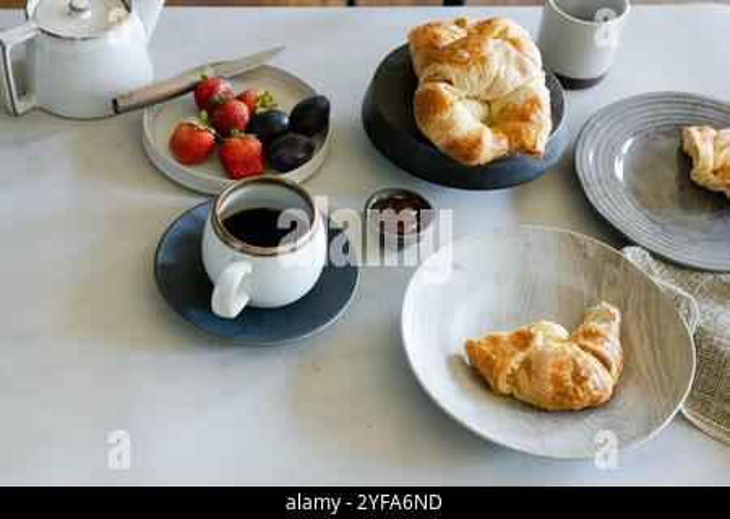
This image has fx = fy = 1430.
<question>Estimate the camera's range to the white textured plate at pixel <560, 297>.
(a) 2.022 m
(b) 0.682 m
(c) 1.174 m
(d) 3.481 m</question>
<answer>c</answer>
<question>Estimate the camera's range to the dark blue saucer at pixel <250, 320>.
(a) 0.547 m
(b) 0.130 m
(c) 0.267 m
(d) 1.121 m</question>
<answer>d</answer>
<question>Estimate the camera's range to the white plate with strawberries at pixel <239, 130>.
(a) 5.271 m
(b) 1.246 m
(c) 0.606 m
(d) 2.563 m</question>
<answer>b</answer>
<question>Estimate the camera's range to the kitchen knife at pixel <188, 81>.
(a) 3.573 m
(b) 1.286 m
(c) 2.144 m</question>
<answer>b</answer>
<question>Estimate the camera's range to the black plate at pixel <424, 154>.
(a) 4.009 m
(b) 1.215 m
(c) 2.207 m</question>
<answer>b</answer>
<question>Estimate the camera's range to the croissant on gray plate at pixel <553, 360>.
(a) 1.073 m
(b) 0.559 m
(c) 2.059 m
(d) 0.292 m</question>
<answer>a</answer>
